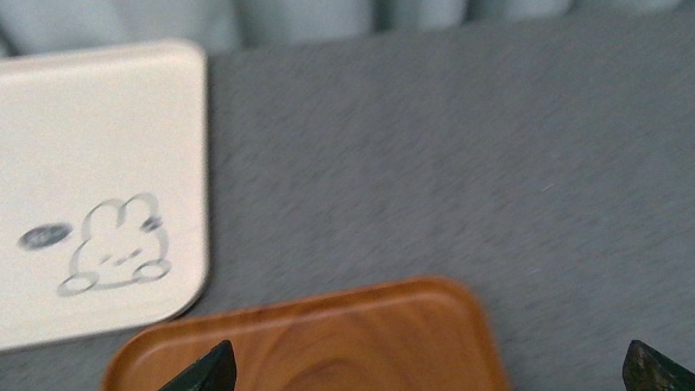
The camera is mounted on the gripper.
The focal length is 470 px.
Does the end effector have to travel left to line up with the white plate at pixel (103, 229)? Answer: Yes.
